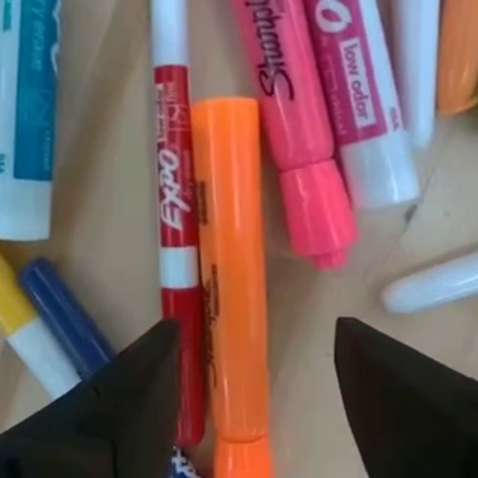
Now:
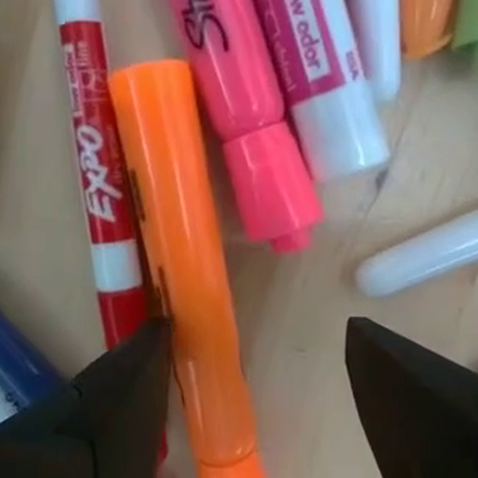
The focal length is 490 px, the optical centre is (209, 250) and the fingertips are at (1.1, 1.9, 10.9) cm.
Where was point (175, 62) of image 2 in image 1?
[246, 100]
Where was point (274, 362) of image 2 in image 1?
[304, 363]
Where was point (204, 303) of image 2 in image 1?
[244, 304]
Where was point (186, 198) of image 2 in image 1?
[241, 215]
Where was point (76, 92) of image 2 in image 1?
[162, 122]
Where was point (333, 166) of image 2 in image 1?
[371, 199]
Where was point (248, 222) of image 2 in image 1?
[295, 240]
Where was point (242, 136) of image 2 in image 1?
[297, 168]
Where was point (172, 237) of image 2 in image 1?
[226, 246]
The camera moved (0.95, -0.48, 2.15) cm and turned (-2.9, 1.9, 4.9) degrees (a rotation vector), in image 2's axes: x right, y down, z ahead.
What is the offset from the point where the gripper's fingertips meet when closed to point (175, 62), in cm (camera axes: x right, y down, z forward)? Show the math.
In image 1: (246, 100)
Lens distortion: small
Corrected for the turn = (246, 100) rotated by (2.9, -1.9, -4.9) degrees = (216, 71)
Parallax in x = 216 - 175 = 41 px
Pixels from centre = 216 - 209 = 7 px
Depth = (focal length * move right - pixels from centre * move ahead) / parallax = (490 * 0.95 - 7 * 2.15) / 41 = (465.5 - 15.05) / 41 = 450.45 / 41 = 11.0 cm
Right of the camera = (x - centre x) * depth / focal length = (175 - 209) * 11.0 / 490 = -0.8 cm
Down from the camera = (y - centre y) * depth / focal length = (62 - 250) * 11.0 / 490 = -4.2 cm
Offset = (right, down, depth) - fingertips = (-0.8, -4.2, 11.0) - (1.1, 1.9, 10.9) = (-1.9, -6.1, 0.1) cm
Is that point where the fingertips would close? no
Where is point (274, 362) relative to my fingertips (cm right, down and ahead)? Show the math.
In image 1: (304, 363)
Lens distortion: small
Corrected for the turn = (304, 363) rotated by (2.9, -1.9, -4.9) degrees = (294, 329)
Parallax in y = 329 - 362 = -33 px
Pixels from centre = 329 - 250 = 79 px
Depth = (focal length * move down - pixels from centre * move ahead) / parallax = (490 * (-0.48) - 79 * 2.15) / (-33) = (-235.2 - 169.85) / (-33) = -405.05 / (-33) = 12.3 cm
Right of the camera = (x - centre x) * depth / focal length = (274 - 209) * 12.3 / 490 = 1.6 cm
Down from the camera = (y - centre y) * depth / focal length = (362 - 250) * 12.3 / 490 = 2.8 cm
Offset = (right, down, depth) - fingertips = (1.6, 2.8, 12.3) - (1.1, 1.9, 10.9) = (0.5, 0.9, 1.4) cm
Is that point where the fingertips would close? maybe
